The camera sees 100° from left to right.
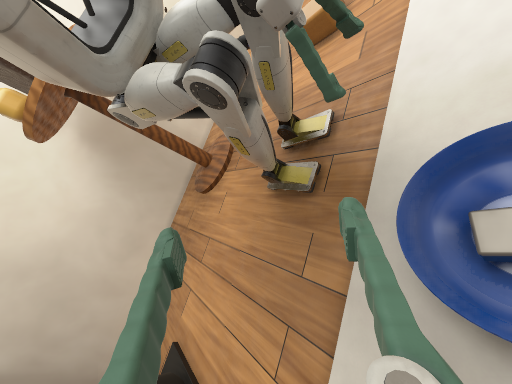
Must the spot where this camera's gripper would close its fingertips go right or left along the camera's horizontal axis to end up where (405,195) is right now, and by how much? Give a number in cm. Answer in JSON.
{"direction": "right", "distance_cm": 26.9}

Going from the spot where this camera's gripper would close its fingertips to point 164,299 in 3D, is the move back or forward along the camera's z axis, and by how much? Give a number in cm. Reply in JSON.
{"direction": "back", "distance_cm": 5.4}

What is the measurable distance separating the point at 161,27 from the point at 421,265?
757 millimetres

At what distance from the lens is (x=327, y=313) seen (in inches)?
20.25

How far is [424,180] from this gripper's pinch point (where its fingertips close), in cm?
37.7

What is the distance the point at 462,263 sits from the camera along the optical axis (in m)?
0.344

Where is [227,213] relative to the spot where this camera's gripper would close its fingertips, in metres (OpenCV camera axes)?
(-0.145, 0.077, 0.903)

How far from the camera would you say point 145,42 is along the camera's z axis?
0.543 meters

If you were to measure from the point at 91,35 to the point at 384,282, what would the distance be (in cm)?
71.2

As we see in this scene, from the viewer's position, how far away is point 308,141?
0.814 meters

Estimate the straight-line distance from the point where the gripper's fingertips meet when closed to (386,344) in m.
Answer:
0.114

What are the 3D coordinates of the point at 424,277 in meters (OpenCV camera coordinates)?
(0.258, 0.131, 0.329)

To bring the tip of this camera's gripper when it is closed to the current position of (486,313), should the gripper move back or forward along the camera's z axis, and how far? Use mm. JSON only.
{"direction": "forward", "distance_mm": 114}

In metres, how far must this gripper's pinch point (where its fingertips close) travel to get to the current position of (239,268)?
0.715

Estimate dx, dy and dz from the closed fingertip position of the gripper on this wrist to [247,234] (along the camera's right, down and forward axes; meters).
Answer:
(-0.037, 0.143, 0.707)

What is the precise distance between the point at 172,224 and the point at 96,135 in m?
0.787

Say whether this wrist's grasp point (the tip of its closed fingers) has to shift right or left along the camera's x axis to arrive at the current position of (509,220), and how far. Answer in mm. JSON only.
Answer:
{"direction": "right", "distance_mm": 351}

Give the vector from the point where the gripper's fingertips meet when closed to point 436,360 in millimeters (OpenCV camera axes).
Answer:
(47, 16, -115)

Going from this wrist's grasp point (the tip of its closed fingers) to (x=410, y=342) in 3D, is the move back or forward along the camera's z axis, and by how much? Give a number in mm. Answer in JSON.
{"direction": "back", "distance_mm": 109}

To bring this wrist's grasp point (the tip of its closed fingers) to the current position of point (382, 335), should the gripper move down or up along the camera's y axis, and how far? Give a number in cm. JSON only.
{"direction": "down", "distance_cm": 1.8}
